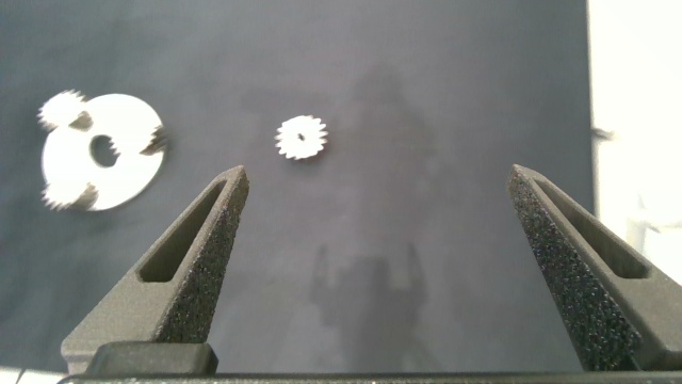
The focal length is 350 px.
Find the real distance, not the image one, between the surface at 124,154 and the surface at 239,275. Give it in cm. 20.9cm
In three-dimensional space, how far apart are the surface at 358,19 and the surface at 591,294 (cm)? 44.8cm
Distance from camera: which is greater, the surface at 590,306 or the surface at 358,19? The surface at 358,19
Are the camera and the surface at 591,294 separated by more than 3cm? Yes
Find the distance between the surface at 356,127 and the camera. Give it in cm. 42.9cm
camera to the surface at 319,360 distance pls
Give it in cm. 38.8cm
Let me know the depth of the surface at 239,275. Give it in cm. 40.5cm
